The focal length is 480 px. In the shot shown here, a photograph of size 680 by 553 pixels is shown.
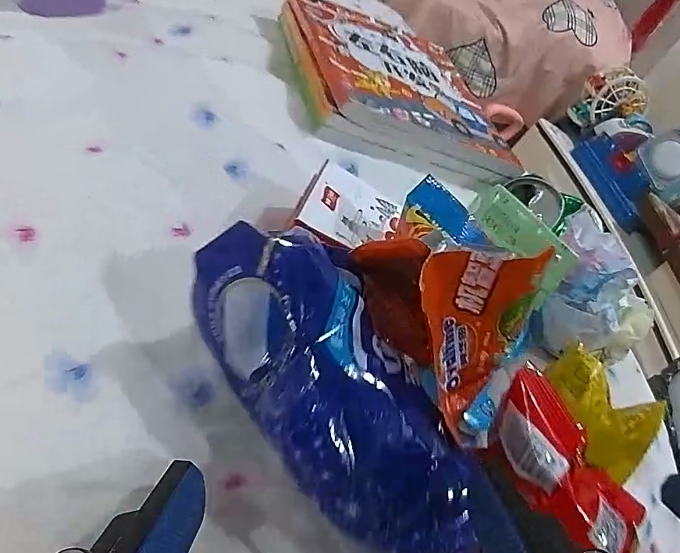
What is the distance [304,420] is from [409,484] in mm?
32

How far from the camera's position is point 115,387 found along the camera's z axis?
0.129 meters

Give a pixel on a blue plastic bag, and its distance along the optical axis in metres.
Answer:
(323, 393), 0.114 metres

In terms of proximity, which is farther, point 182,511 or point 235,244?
point 235,244

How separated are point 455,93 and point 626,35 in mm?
1492

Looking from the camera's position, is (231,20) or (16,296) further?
(231,20)

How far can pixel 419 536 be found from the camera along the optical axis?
0.114 meters

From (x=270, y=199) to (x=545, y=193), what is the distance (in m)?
0.179

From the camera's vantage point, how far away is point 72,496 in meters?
0.103

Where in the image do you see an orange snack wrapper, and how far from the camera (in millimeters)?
(471, 315), 142 millimeters

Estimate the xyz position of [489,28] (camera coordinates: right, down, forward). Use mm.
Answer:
(437, -749, 1252)

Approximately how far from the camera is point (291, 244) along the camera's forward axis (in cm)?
12.1

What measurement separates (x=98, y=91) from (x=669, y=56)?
1717mm

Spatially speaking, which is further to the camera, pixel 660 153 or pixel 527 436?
pixel 660 153

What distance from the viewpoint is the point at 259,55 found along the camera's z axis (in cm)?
29.9

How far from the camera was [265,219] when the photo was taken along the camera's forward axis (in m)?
0.204

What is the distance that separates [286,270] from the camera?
118 mm

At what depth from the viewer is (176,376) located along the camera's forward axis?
5.56 inches

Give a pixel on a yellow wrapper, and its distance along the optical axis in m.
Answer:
[605, 408], 0.173 m

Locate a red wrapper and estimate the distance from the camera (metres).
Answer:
(558, 463), 0.123 metres

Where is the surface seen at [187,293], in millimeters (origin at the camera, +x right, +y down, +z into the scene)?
(-53, 5, 162)
